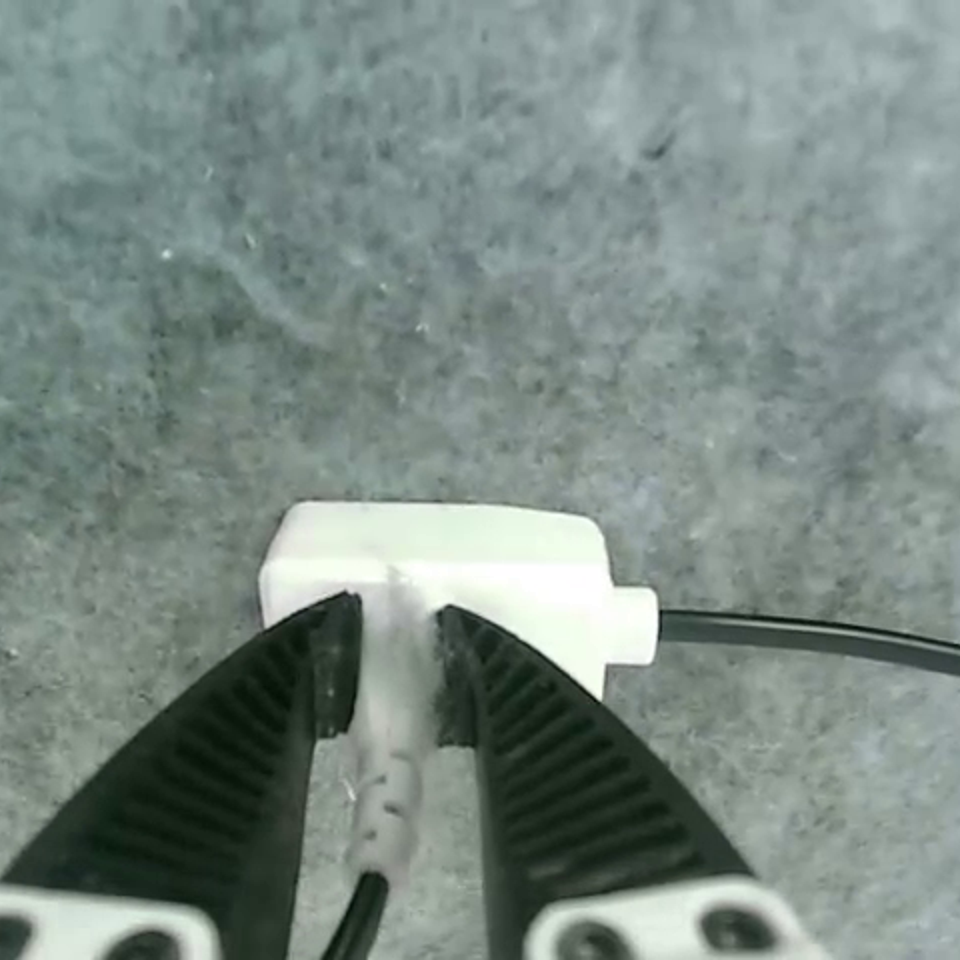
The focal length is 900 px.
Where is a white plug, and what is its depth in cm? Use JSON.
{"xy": [529, 571], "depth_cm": 12.1}
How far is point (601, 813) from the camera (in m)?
0.09
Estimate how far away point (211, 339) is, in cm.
11.4
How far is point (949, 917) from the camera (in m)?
0.15
